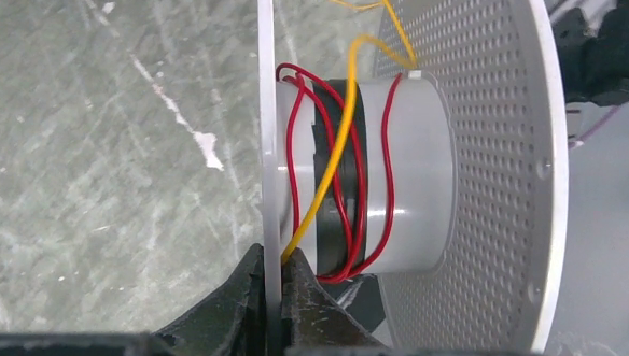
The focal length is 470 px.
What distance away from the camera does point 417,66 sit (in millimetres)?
181

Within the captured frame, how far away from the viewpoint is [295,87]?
0.525 feet

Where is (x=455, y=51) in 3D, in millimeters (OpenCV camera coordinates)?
(45, -40, 151)

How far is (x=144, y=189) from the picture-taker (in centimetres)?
36.8

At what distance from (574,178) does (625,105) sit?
140 millimetres

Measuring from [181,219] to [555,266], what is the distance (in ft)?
1.063

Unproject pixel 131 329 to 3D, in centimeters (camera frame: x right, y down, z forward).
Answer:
(-14.9, 12.4, 36.9)

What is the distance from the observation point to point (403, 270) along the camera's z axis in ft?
0.559

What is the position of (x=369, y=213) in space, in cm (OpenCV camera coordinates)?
(1.9, 1.2, 15.7)

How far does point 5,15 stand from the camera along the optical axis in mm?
320

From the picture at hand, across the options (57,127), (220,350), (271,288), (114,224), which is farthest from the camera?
(114,224)

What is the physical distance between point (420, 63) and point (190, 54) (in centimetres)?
25.3

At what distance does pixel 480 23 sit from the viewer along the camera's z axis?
135 millimetres

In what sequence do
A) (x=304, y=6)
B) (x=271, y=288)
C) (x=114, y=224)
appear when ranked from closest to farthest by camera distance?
(x=271, y=288) → (x=114, y=224) → (x=304, y=6)

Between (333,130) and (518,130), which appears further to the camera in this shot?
(333,130)

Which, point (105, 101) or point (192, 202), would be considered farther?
point (192, 202)

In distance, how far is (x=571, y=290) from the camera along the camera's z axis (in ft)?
2.023

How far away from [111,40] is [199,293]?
21.6 centimetres

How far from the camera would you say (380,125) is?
0.157 m

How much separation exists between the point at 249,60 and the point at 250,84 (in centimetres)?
2.0

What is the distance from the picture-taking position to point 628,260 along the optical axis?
0.673m

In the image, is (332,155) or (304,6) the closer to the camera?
(332,155)

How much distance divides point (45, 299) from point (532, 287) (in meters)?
0.348
